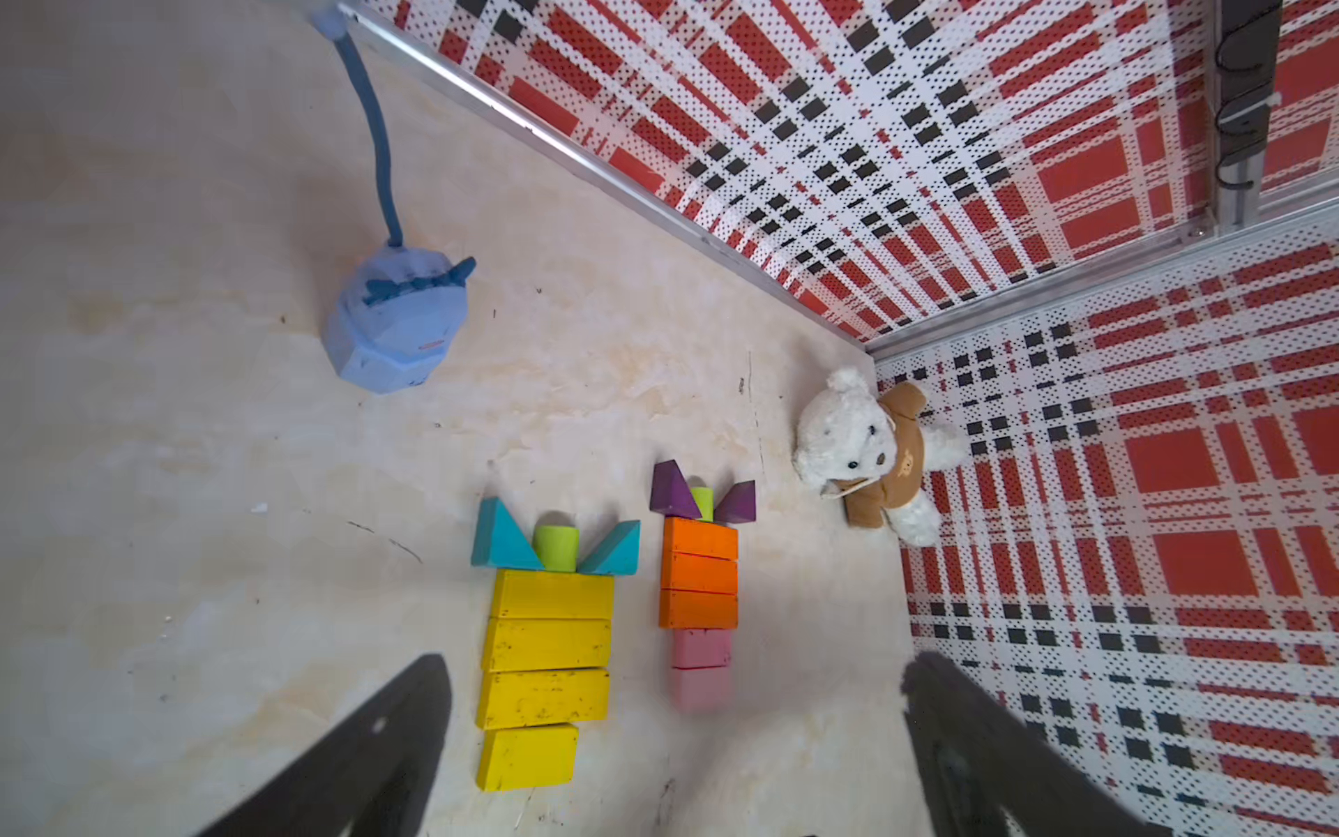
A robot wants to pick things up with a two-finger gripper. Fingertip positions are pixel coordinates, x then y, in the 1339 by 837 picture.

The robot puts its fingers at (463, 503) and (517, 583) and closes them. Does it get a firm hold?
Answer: No

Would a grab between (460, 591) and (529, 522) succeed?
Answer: Yes

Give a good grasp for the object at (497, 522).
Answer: [[446, 573], [530, 519]]

